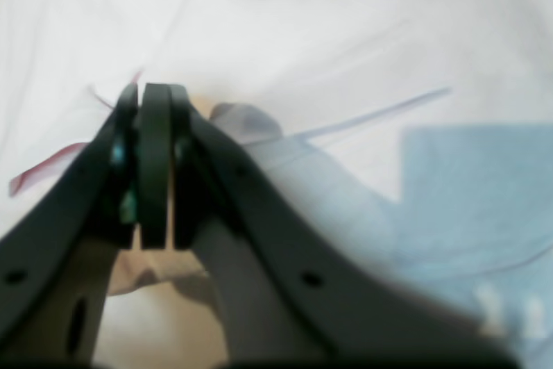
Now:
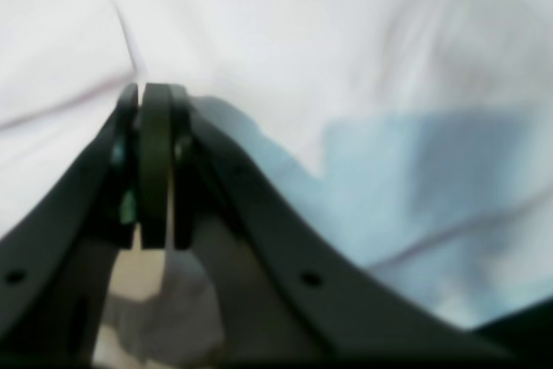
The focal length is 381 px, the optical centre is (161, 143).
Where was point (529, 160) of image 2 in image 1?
out of view
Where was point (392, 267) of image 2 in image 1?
out of view
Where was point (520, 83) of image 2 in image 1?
out of view
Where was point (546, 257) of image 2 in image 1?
out of view
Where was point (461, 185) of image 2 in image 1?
out of view
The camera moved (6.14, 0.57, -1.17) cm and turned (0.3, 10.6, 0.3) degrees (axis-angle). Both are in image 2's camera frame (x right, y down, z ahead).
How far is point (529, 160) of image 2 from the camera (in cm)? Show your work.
Same point in image 1: out of view, so can't triangulate
Estimated depth ≈ 10.6 cm
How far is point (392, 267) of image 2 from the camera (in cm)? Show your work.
Same point in image 1: out of view, so can't triangulate
Estimated depth ≈ 12.1 cm
